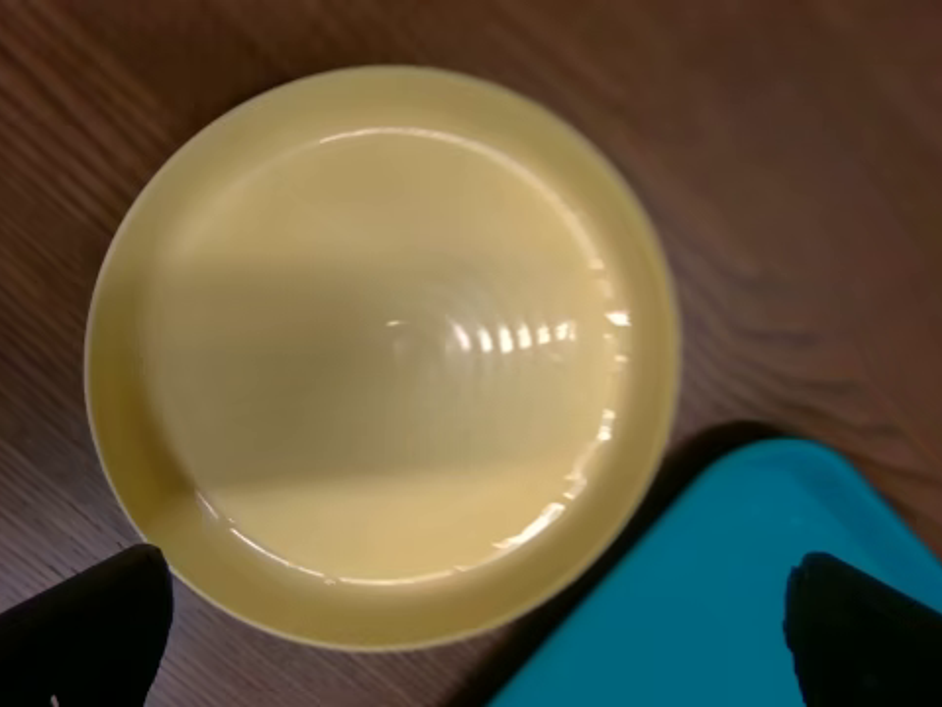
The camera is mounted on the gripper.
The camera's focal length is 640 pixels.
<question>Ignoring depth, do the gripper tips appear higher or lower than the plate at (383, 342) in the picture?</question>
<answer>Lower.</answer>
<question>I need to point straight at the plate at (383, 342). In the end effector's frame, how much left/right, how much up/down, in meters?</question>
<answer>0.033m left, 0.022m down.</answer>
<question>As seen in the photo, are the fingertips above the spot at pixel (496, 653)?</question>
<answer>Yes.</answer>
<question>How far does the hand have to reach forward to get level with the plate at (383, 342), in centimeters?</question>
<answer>13.2cm.</answer>
